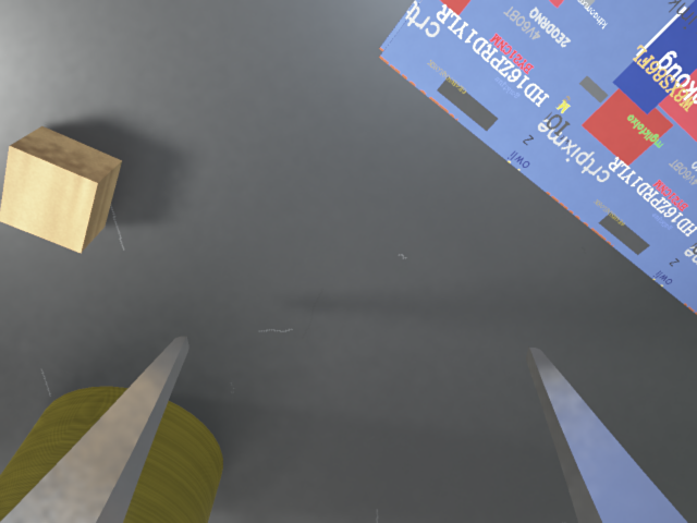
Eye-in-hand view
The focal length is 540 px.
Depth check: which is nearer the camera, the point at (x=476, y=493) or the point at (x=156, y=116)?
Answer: The point at (x=156, y=116).
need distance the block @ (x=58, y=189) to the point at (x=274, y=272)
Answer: It's about 0.067 m.
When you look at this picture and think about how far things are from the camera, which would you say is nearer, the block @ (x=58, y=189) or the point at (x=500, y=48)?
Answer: The point at (x=500, y=48) is the nearer one.
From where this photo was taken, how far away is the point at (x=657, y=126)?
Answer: That's 0.134 m.
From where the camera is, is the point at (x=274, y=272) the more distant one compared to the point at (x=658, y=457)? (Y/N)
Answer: N.
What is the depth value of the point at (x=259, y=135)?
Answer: 0.152 m from the camera.
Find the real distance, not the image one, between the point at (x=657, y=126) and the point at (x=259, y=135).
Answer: It comes to 0.104 m.
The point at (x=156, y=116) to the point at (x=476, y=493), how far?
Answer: My estimate is 0.197 m.
